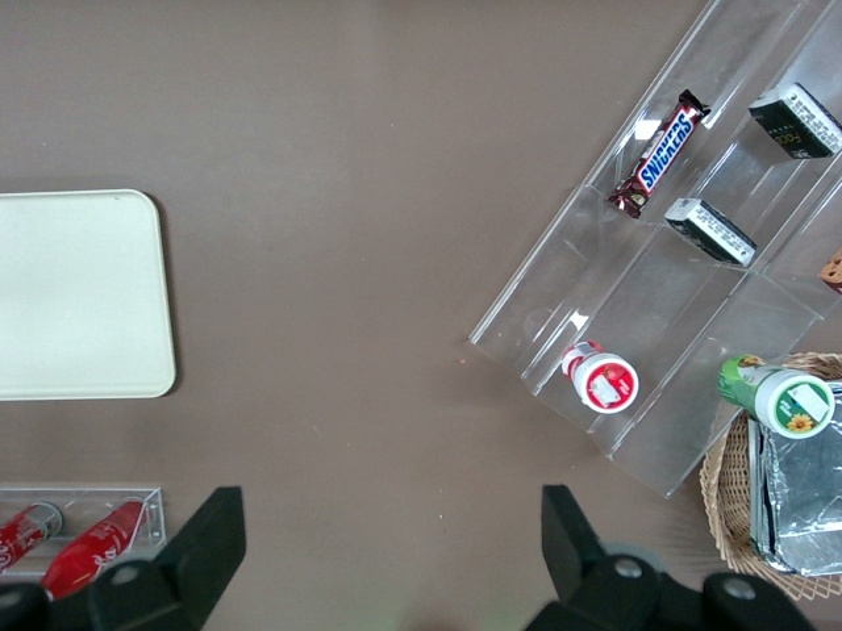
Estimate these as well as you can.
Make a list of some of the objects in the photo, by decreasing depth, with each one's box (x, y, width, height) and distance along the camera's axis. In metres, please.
1. chocolate bar: [608, 91, 101, 127], 0.504 m
2. chocolate bar: [664, 199, 92, 68], 0.460 m
3. red and white container: [562, 340, 77, 74], 0.431 m

